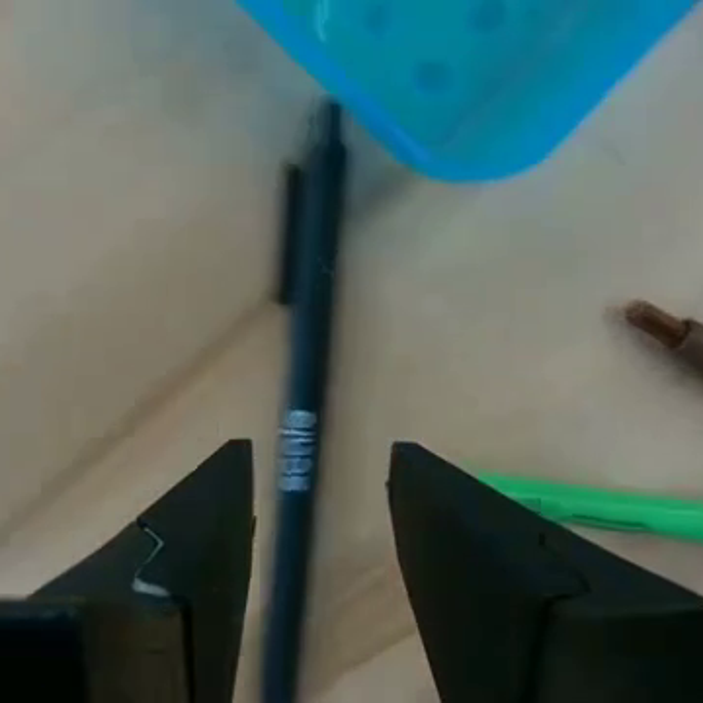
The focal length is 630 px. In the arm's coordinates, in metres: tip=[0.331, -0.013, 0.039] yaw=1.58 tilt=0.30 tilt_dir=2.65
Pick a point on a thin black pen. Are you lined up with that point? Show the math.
Thin black pen: at (305, 372)
Going straight down, the gripper lands at: (285, 424)
Offset right in the image ≈ 0.004 m
Offset up in the image ≈ 0.012 m
Image right, in the arm's axes = (cos(yaw), sin(yaw)) = (cos(1.58), sin(1.58)) = (-0.009, 1.000)
Image up, in the arm's axes = (-sin(yaw), cos(yaw)) = (-1.000, -0.009)
Move = offset right * image right + offset up * image up = 0.004 * (-0.009, 1.000) + 0.012 * (-1.000, -0.009) = (-0.012, 0.004) m
New position = tip + move = (0.331, -0.013) + (-0.012, 0.004) = (0.319, -0.009) m
Distance to move = sqrt((-0.012)^2 + 0.004^2) = 0.013 m
Lined up (within 0.02 m)? 0.013 < 0.02, so yes
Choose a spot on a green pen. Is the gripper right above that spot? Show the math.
Green pen: at (651, 526)
Going straight down, the gripper lands at: (285, 424)
Offset right in the image ≈ 0.089 m
Offset up in the image ≈ -0.027 m
Image right, in the arm's axes = (cos(yaw), sin(yaw)) = (cos(1.58), sin(1.58)) = (-0.009, 1.000)
Image up, in the arm's axes = (-sin(yaw), cos(yaw)) = (-1.000, -0.009)
Move = offset right * image right + offset up * image up = 0.089 * (-0.009, 1.000) + (-0.027) * (-1.000, -0.009) = (0.026, 0.089) m
New position = tip + move = (0.331, -0.013) + (0.026, 0.089) = (0.357, 0.076) m
Distance to move = sqrt(0.026^2 + 0.089^2) = 0.093 m
Lined up (within 0.02 m)? 0.093 >= 0.02, so no
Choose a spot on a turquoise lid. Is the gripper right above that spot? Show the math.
Turquoise lid: at (475, 71)
Going straight down, the gripper lands at: (285, 424)
Offset right in the image ≈ 0.043 m
Offset up in the image ≈ 0.080 m
Image right, in the arm's axes = (cos(yaw), sin(yaw)) = (cos(1.58), sin(1.58)) = (-0.009, 1.000)
Image up, in the arm's axes = (-sin(yaw), cos(yaw)) = (-1.000, -0.009)
Move = offset right * image right + offset up * image up = 0.043 * (-0.009, 1.000) + 0.080 * (-1.000, -0.009) = (-0.080, 0.042) m
New position = tip + move = (0.331, -0.013) + (-0.080, 0.042) = (0.251, 0.029) m
Distance to move = sqrt((-0.080)^2 + 0.042^2) = 0.090 m
Lined up (within 0.02 m)? 0.090 >= 0.02, so no
